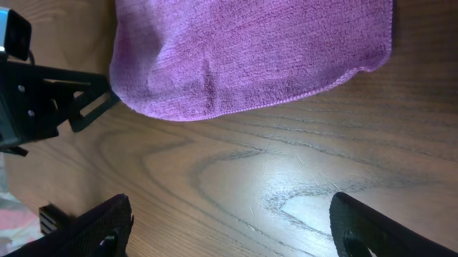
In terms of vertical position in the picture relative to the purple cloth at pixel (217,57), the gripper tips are further down.
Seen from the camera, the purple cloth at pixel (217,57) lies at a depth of 21.5 centimetres.
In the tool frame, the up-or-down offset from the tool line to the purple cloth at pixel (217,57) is 4.1 centimetres up.
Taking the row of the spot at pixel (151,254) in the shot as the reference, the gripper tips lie above it.
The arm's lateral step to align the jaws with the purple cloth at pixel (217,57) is 1.0 centimetres to the left.
